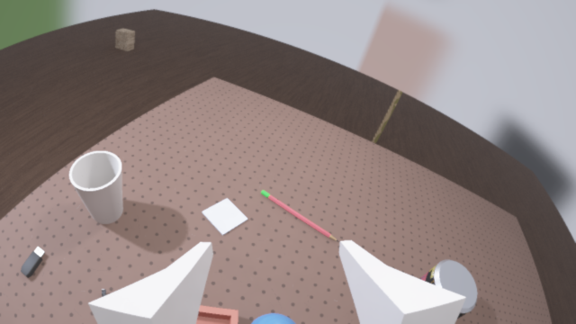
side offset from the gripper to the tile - Left: 7 centimetres.
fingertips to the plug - Left: 30 centimetres, down: 8 centimetres, forward: 5 centimetres.
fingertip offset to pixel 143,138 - Left: 25 centimetres, up: 3 centimetres, forward: 32 centimetres.
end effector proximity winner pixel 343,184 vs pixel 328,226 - Pixel 328,226.
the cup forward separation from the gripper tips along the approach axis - 16 centimetres.
